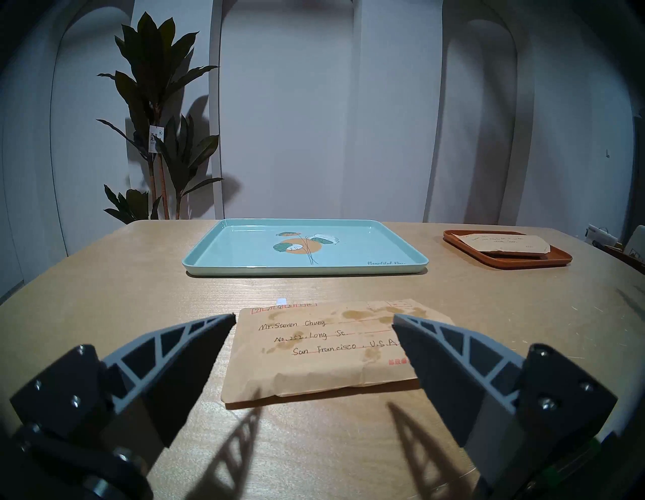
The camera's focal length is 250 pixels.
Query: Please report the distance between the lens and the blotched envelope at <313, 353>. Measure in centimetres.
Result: 16.6 centimetres
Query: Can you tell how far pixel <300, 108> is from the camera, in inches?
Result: 56.2 inches
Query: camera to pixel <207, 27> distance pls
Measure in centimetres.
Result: 104.5 centimetres
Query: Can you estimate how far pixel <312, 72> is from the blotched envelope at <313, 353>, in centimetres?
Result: 163.8 centimetres
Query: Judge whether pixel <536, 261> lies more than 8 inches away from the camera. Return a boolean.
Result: True
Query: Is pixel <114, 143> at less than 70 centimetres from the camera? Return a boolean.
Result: False
